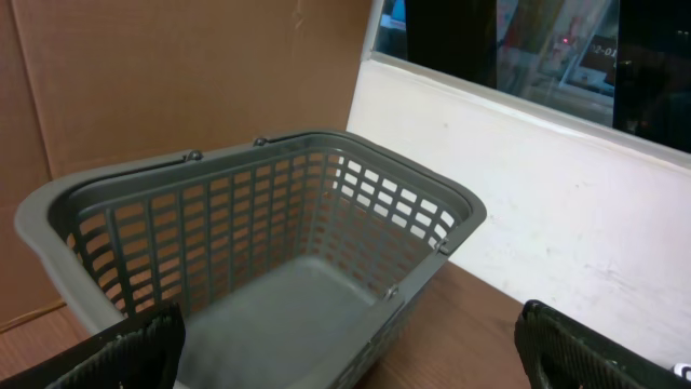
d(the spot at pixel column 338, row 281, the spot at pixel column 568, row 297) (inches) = 17.7
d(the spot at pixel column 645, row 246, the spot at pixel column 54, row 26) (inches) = 34.5
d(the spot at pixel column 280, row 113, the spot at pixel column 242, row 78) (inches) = 4.7
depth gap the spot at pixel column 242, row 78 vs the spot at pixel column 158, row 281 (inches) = 6.0
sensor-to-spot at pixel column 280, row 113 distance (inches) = 26.9
